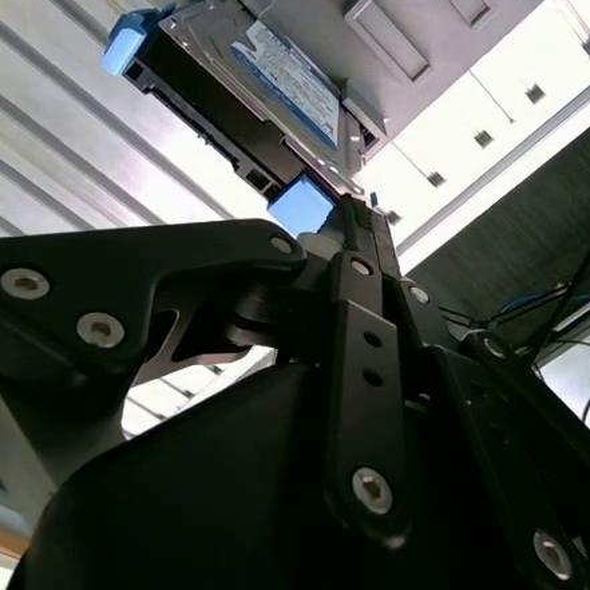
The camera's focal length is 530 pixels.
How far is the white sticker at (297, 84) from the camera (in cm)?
23.6
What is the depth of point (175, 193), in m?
0.365
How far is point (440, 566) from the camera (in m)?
0.064
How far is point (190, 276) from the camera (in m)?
0.093
